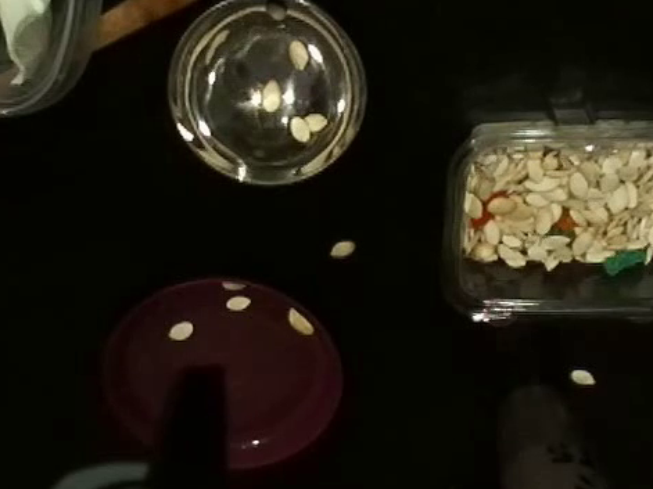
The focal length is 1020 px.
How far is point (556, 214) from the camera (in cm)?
69.8
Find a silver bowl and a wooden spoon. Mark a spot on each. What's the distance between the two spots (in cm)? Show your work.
Silver bowl: at (229, 105), depth ≈ 64.4 cm
Wooden spoon: at (153, 7), depth ≈ 64.4 cm
Offset in the image plane ≈ 7.9 cm
Depth offset = 64.4 - 64.4 = 0.0 cm
Distance = √(offset in the image plane² + depth offset²) = √(7.9² + 0.0²) = 7.9 cm
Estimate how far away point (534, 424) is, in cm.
79.1
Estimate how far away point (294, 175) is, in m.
0.663
